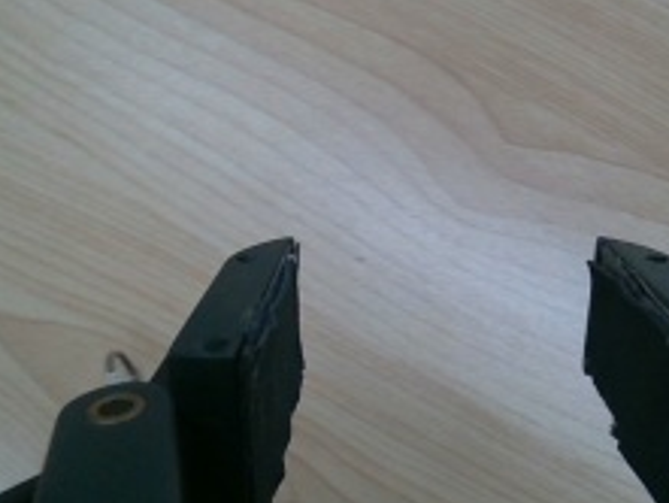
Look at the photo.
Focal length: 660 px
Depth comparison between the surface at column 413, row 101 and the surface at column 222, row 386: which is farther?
the surface at column 413, row 101
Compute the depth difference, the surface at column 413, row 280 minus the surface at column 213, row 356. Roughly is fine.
5 inches
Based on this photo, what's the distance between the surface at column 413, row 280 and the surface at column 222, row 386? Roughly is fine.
5 inches
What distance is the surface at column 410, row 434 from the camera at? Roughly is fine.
7 inches
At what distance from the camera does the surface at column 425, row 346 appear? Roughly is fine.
7 inches
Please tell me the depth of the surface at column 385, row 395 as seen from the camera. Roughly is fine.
7 inches
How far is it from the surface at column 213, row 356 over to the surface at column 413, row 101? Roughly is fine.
6 inches
